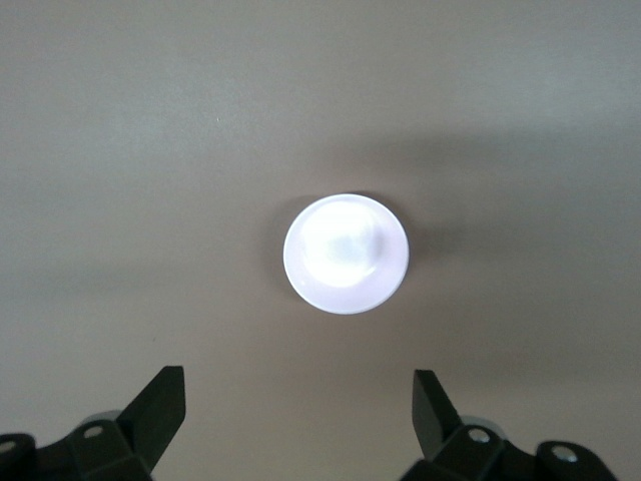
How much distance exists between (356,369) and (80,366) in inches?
12.52

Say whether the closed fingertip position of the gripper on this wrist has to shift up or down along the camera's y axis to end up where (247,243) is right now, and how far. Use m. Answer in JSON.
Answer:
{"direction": "up", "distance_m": 0.064}

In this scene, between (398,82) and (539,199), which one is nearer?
(398,82)

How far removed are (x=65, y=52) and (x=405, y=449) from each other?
560mm

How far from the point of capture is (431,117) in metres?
0.377

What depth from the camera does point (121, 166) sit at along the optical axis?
388mm

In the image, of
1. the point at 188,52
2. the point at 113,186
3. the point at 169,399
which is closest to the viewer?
the point at 169,399

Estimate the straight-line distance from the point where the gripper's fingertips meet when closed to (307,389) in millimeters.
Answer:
307

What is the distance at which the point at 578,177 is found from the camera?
39.1 cm

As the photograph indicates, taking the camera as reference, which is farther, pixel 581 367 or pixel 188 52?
pixel 581 367

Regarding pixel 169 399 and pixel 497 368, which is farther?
pixel 497 368

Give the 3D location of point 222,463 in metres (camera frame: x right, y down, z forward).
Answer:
(-0.125, 0.272, 0.479)

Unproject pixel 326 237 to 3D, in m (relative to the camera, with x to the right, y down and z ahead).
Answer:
(0.002, -0.007, 0.405)

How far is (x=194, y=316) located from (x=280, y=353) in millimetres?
105

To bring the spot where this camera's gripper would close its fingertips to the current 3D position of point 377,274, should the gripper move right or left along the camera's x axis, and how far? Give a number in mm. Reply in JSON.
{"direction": "right", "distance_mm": 65}

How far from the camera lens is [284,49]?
1.186 feet

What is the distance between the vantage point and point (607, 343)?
1.425 feet

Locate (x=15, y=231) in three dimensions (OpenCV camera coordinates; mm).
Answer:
(-324, -14, 404)

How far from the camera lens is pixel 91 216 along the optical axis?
0.401m

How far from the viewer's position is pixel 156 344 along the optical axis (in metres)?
0.438

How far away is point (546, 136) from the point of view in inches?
15.01

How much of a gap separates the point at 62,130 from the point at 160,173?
0.102m

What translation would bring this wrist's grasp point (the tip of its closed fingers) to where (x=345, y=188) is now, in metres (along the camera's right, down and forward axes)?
(0.032, -0.119, 0.231)

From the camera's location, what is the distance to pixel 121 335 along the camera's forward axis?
1.427ft

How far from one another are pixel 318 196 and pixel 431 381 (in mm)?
281

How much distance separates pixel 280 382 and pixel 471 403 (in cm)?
22.5

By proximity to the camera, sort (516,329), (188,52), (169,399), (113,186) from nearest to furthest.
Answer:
(169,399)
(188,52)
(113,186)
(516,329)
